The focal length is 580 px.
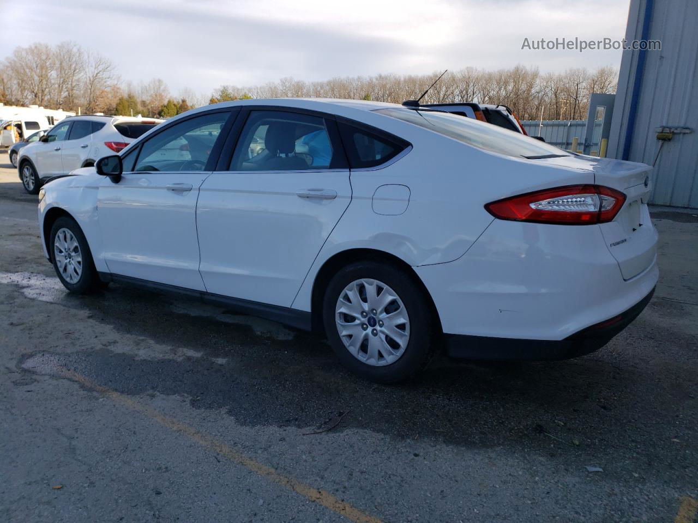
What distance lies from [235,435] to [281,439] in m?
0.24

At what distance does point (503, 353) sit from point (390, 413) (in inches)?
27.7

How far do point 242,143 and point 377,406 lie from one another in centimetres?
205

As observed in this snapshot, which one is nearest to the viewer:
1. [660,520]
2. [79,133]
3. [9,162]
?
[660,520]

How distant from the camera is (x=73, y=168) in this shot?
1224 centimetres

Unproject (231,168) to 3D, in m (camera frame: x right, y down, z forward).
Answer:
(-0.82, -0.66, 4.09)

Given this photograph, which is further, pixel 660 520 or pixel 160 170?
pixel 160 170

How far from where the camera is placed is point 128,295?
554 cm

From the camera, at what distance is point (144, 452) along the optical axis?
284 cm

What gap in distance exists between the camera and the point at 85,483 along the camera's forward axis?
2.59 meters

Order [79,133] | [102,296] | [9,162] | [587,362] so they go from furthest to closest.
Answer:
[9,162] > [79,133] > [102,296] > [587,362]

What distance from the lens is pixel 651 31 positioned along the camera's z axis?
11766mm

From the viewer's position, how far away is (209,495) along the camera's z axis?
8.25ft

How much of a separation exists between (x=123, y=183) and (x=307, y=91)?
124 feet

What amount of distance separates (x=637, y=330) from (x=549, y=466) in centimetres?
236

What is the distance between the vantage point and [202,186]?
13.6ft

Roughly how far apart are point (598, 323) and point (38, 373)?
3354 mm

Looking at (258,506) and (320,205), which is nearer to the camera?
(258,506)

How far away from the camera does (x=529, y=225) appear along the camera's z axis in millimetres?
2871

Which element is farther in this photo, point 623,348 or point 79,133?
point 79,133

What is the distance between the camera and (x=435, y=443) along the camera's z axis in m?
2.93

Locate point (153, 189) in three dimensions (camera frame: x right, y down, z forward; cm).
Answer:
(-150, -55, 447)

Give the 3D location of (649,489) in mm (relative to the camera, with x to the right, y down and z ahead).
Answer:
(1306, 993, 2537)
